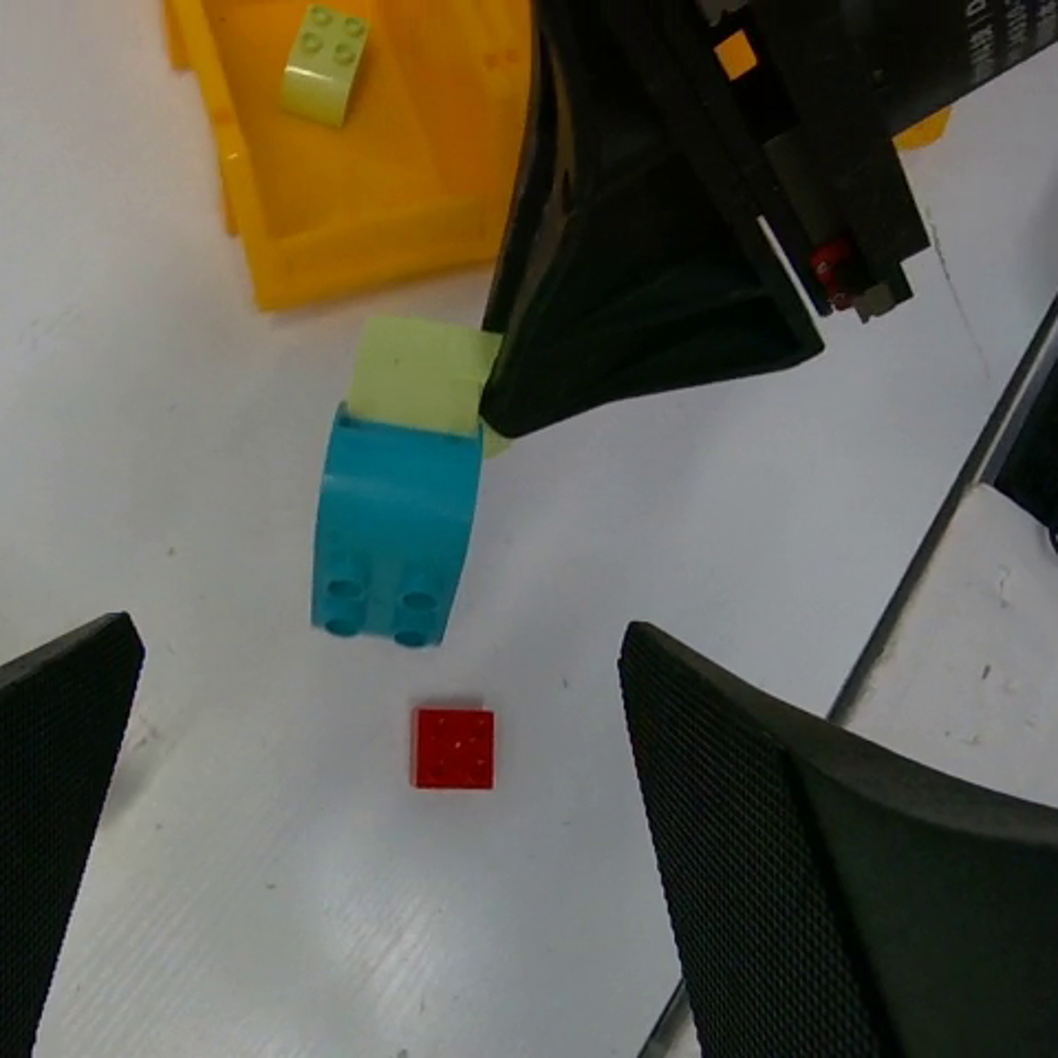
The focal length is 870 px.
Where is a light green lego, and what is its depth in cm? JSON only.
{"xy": [320, 67], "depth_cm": 39.9}
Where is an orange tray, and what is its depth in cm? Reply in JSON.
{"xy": [435, 89], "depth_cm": 39.1}
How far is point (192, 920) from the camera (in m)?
0.34
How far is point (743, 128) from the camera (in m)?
0.14
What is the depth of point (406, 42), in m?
0.41
